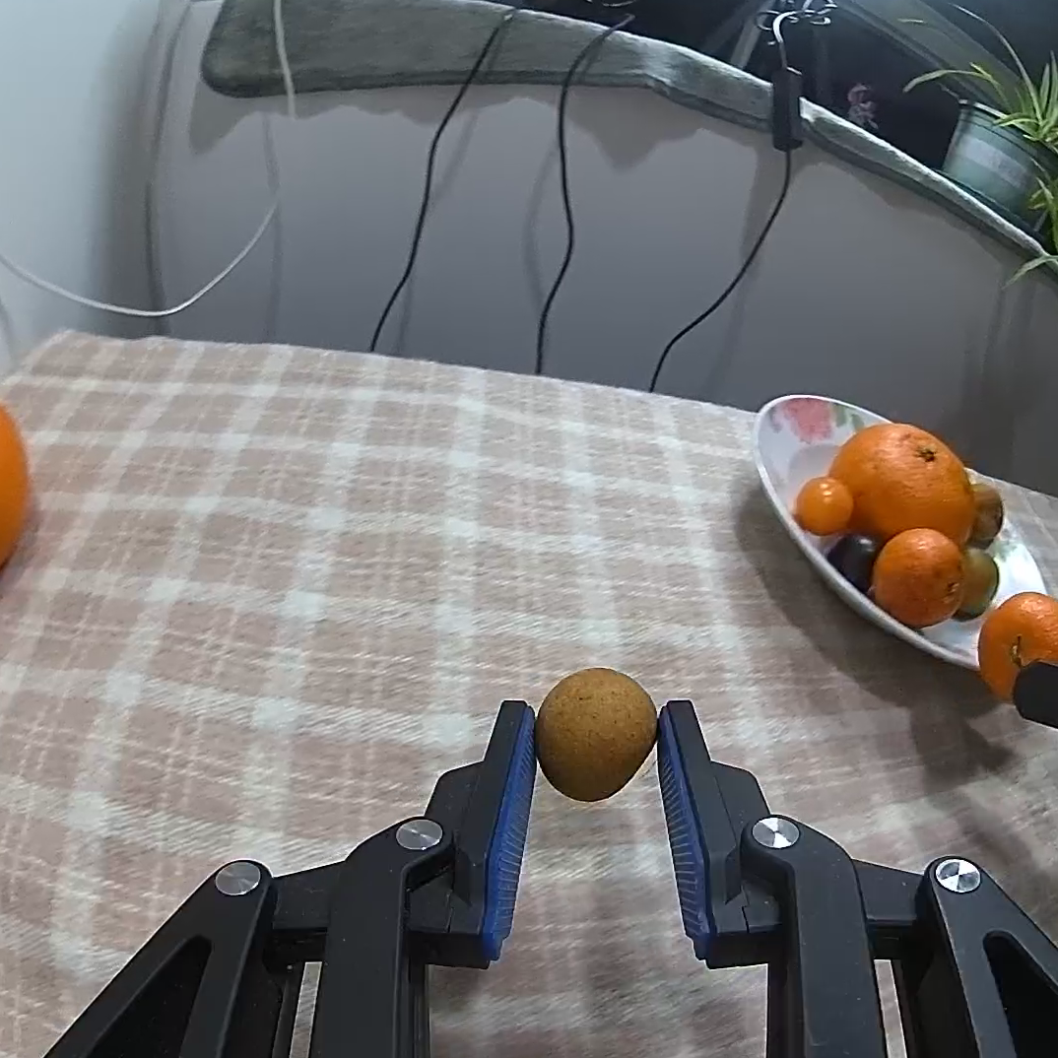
Q1. Quick one: the small brown kiwi narrower than 0.01 meters?
A1. nope

Q2. The small brown kiwi stays where it is. Does the checked cloth at pixel (295,599) need to be moved left or right to reach it?
A2. right

Q3. The checked cloth at pixel (295,599) is the goal; which way does the small brown kiwi move relative to the camera: farther or closer?
A3. farther

